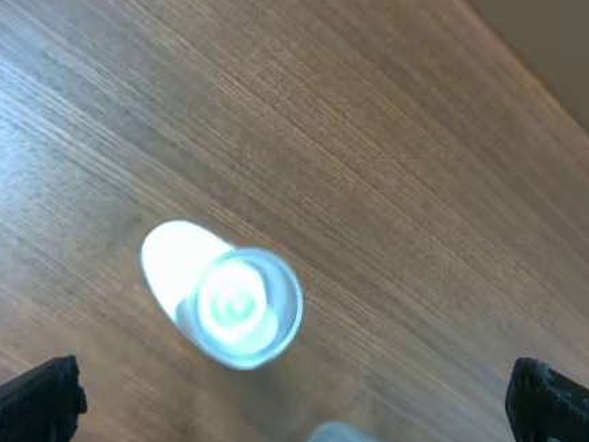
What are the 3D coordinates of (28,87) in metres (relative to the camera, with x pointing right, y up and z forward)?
(-0.140, 0.070, 0.234)

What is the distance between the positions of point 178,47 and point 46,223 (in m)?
0.126

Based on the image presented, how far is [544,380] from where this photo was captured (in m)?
0.082

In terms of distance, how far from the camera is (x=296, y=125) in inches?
11.25

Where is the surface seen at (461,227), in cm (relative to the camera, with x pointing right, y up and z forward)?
(12.1, -0.5, 32.1)

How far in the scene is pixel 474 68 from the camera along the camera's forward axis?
0.346 metres

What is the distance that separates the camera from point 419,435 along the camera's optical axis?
287 millimetres

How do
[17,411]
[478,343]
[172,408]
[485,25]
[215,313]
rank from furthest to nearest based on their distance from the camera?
[485,25], [478,343], [172,408], [215,313], [17,411]

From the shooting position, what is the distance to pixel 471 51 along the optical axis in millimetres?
347

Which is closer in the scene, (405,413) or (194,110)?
(194,110)

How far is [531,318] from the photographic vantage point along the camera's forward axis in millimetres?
333

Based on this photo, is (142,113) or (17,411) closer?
(17,411)

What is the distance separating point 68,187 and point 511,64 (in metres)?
0.338

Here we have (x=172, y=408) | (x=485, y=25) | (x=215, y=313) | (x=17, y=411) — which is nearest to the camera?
(x=17, y=411)

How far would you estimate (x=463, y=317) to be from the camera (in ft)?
1.021

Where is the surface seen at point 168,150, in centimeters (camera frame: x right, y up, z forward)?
(-7.2, 4.0, 25.5)

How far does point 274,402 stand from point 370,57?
0.776 ft

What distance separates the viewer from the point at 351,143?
0.980ft

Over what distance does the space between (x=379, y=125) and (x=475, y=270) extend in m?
0.125

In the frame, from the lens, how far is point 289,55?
0.955 feet

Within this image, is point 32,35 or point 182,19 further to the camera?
point 182,19

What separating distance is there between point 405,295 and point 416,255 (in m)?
0.029

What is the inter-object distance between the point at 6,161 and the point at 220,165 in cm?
11.0
